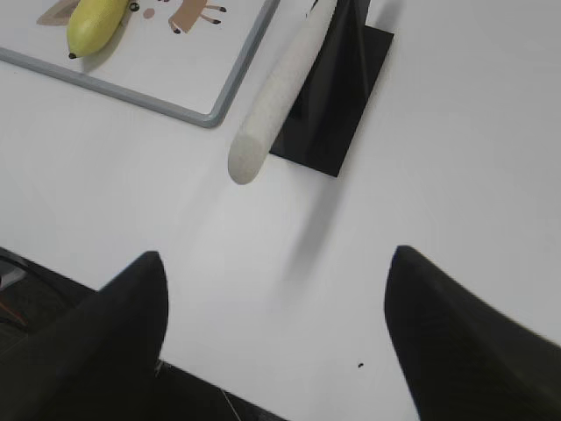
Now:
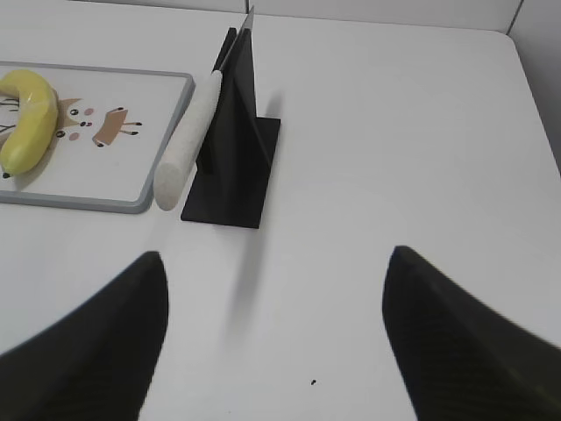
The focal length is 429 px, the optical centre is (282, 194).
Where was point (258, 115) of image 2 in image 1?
[367, 23]
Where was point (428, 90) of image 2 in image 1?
out of view
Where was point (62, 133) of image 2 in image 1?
[136, 6]
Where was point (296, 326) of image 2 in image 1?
[356, 303]
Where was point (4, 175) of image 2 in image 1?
[70, 56]
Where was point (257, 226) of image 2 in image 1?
[336, 174]
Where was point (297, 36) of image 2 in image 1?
out of view
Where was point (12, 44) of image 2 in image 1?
out of view
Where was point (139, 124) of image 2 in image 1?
[224, 9]
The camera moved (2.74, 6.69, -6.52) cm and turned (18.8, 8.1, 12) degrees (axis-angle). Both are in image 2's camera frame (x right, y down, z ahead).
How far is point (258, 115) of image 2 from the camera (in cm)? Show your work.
Same point in image 1: (367, 23)
Lens distortion: small
Corrected for the turn = (367, 23) rotated by (-18.8, -8.1, -12) degrees = (281, 166)
Parallax in y = 166 - 115 = 51 px
Pixels from centre = 166 - 194 = -28 px
Depth = (focal length * move down - pixels from centre * move ahead) / parallax = (429 * 6.69 - (-28) * (-6.52)) / 51 = (2870.01 - 182.56) / 51 = 2687.45 / 51 = 52.7 cm
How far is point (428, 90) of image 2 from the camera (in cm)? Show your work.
Same point in image 1: out of view, so can't triangulate
Depth: about 54.9 cm
